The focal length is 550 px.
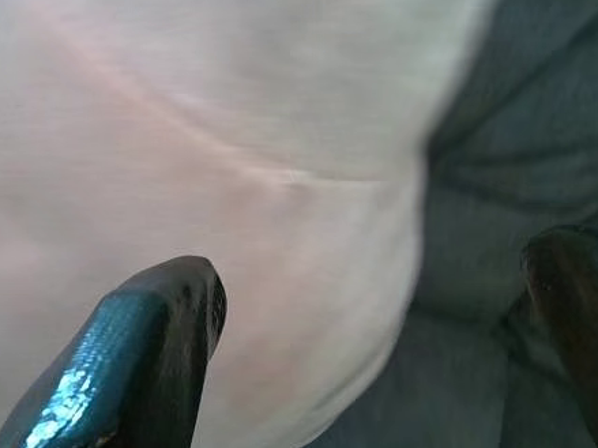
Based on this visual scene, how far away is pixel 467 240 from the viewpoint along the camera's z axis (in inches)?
19.05

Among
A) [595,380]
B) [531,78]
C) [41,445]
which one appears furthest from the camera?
[531,78]

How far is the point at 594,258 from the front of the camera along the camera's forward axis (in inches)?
3.21

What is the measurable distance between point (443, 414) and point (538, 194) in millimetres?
200

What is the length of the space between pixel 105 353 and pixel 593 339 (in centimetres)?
6.8

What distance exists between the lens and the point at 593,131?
42.3 cm

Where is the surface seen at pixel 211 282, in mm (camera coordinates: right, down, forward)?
(-15, 10, 94)

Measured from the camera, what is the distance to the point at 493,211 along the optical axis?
46.9 cm

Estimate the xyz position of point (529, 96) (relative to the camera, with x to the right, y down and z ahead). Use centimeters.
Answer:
(17.2, -9.6, 41.1)

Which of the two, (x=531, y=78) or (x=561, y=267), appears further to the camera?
(x=531, y=78)

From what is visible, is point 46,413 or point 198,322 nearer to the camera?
point 46,413

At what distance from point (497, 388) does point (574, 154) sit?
0.700 feet

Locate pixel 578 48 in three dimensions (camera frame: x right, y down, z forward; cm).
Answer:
(19.8, -12.5, 39.2)

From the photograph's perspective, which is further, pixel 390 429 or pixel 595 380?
pixel 390 429

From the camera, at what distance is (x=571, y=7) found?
38.0 cm

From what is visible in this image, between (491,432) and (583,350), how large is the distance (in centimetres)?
42.3

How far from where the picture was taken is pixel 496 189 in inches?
18.00

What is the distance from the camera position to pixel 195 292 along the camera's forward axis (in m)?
0.083

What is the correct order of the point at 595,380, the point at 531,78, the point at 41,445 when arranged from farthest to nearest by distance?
the point at 531,78 → the point at 595,380 → the point at 41,445

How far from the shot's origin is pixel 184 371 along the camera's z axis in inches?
3.04

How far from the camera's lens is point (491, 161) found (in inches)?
17.47

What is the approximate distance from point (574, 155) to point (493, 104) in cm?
8.3
